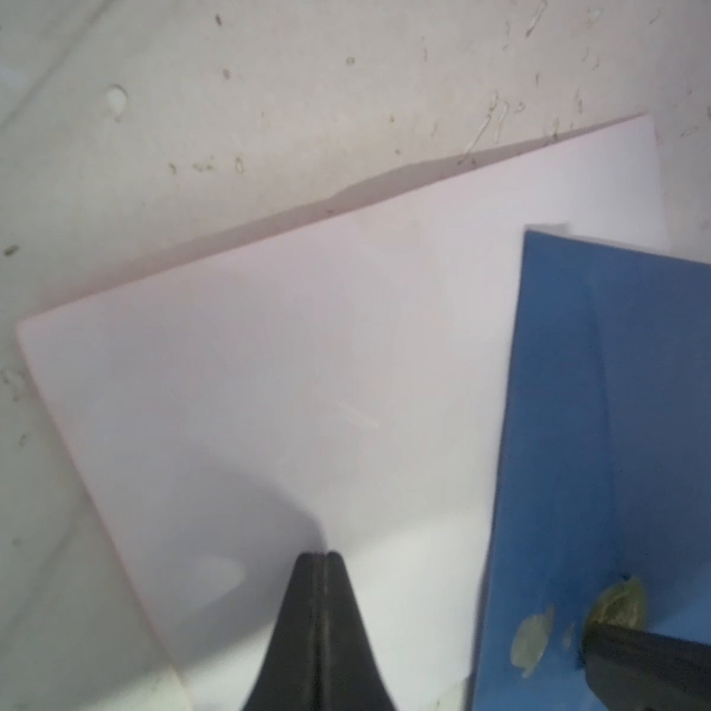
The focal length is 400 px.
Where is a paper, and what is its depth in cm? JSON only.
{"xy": [274, 391], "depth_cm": 9.0}
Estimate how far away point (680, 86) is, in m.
0.12
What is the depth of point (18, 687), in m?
0.08
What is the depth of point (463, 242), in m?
0.10
